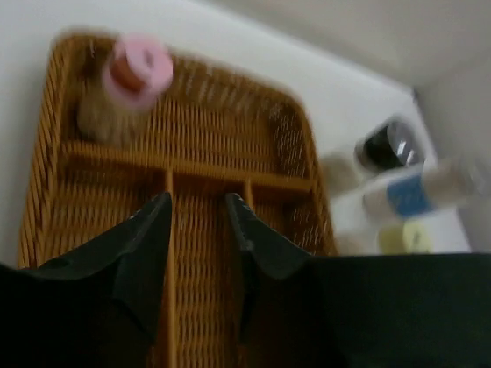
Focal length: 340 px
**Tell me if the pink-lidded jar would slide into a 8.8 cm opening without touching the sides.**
yes

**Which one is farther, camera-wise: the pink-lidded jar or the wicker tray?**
wicker tray

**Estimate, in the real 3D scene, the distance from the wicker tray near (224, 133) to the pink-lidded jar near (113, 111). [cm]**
16.7

